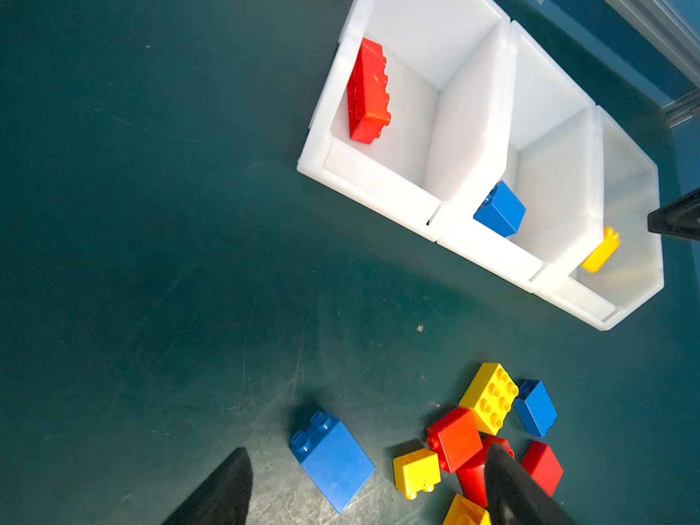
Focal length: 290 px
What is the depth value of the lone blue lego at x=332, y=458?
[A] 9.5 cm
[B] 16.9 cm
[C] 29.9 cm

[B] 16.9 cm

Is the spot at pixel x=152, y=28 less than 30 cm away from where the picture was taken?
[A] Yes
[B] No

[A] Yes

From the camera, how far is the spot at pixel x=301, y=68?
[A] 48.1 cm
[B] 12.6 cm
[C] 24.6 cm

[C] 24.6 cm

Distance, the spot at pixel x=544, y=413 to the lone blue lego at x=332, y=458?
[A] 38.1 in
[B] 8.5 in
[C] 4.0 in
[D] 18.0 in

[B] 8.5 in

